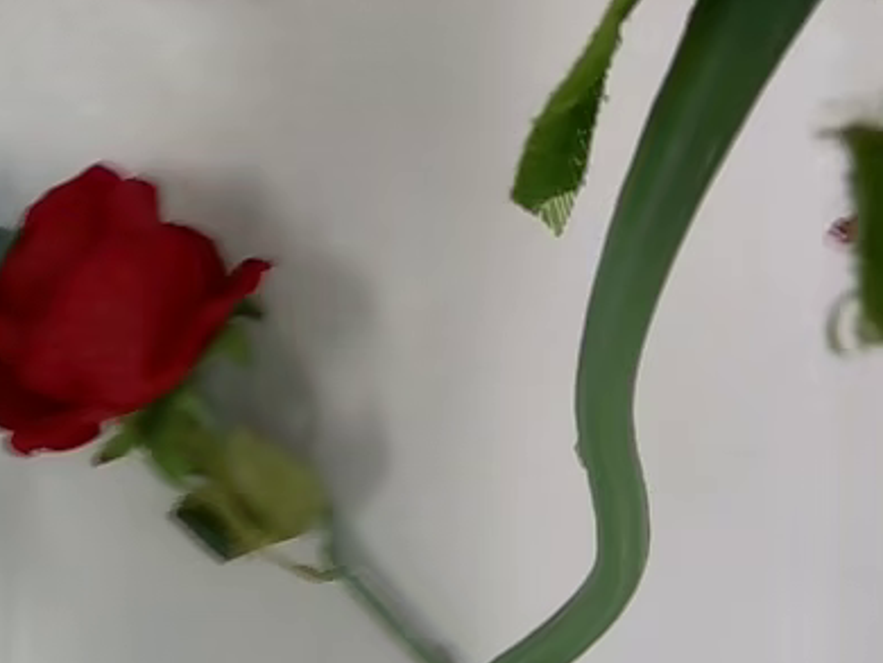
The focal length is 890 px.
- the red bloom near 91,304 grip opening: 5.6 cm.
